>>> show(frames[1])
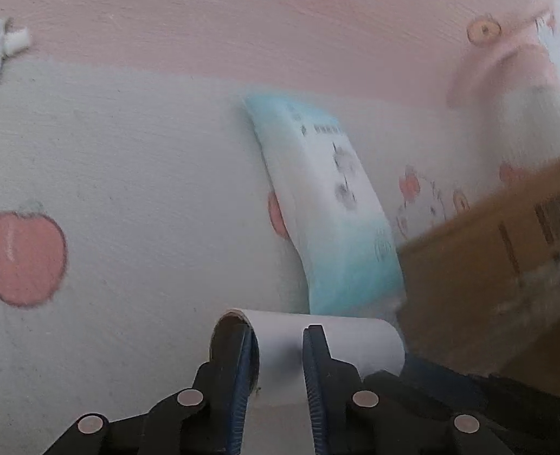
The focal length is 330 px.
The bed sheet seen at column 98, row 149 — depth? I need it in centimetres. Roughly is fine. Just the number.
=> 19
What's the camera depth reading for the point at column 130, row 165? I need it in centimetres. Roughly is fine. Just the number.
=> 20
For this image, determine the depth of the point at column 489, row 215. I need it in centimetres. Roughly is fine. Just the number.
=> 21
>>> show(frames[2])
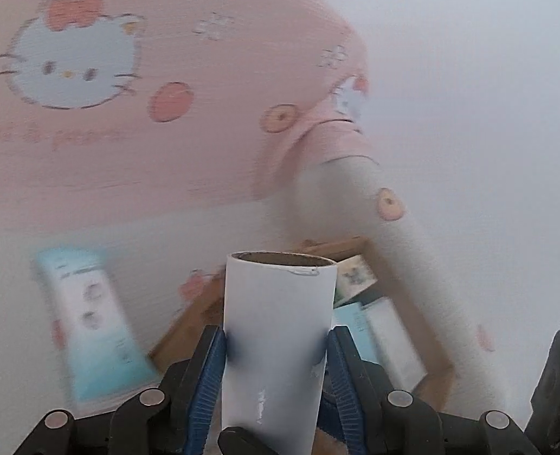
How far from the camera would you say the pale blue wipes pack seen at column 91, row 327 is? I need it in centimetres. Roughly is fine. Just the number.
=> 29
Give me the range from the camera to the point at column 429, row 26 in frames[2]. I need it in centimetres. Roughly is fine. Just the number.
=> 56
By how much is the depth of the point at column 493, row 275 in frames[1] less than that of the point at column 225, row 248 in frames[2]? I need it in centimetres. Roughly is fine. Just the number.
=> 36
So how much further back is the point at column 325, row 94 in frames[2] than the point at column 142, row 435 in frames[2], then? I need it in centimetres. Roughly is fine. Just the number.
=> 52
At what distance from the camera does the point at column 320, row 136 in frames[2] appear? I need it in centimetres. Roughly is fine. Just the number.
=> 55
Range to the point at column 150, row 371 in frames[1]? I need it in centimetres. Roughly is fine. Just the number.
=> 16
